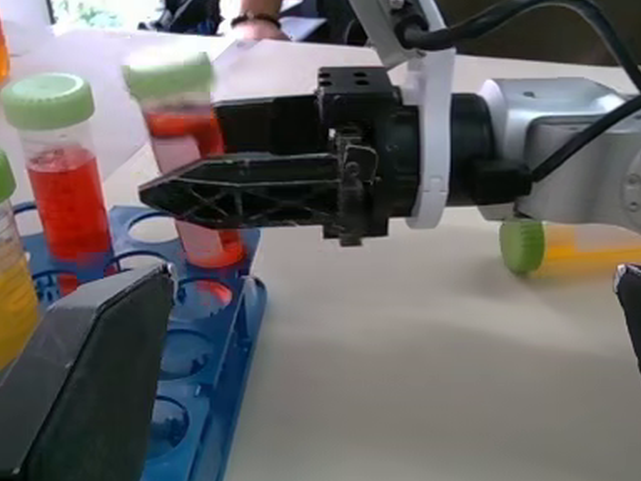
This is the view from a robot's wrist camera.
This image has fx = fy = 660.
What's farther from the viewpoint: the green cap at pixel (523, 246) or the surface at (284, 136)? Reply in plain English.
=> Ranking the green cap at pixel (523, 246) and the surface at (284, 136) by depth, the farther comes out as the green cap at pixel (523, 246).
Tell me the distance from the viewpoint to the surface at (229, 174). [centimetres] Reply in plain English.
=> Measured from the camera, the surface at (229, 174) is 25.1 centimetres away.
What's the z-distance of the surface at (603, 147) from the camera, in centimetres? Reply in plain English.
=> The camera sees the surface at (603, 147) at a depth of 25.2 centimetres.
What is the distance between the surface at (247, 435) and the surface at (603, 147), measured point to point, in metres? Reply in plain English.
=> The surface at (247, 435) and the surface at (603, 147) sit about 0.187 metres from each other.
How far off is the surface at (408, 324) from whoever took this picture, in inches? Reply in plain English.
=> Measured from the camera, the surface at (408, 324) is 13.4 inches away.
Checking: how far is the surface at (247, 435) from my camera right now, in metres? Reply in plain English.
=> From the viewpoint of this photo, the surface at (247, 435) is 0.283 metres away.
